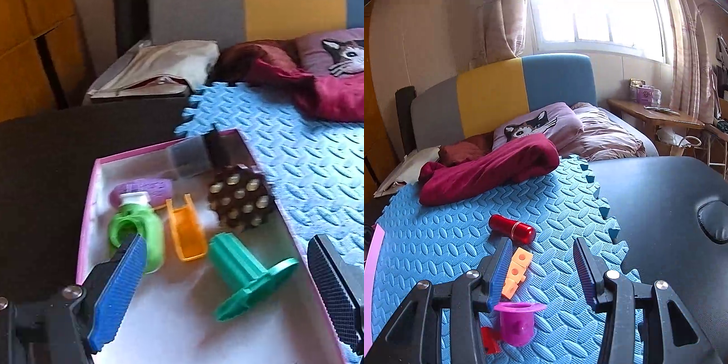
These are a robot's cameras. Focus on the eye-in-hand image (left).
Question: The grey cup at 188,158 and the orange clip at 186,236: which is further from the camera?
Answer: The grey cup

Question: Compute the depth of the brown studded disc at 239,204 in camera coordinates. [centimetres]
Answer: 24.2 cm

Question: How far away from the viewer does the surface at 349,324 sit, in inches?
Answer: 2.5 in

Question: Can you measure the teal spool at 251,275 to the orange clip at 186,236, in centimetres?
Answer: 7.6 cm

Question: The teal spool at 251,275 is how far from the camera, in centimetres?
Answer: 18.7 cm

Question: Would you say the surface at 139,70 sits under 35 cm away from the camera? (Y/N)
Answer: N

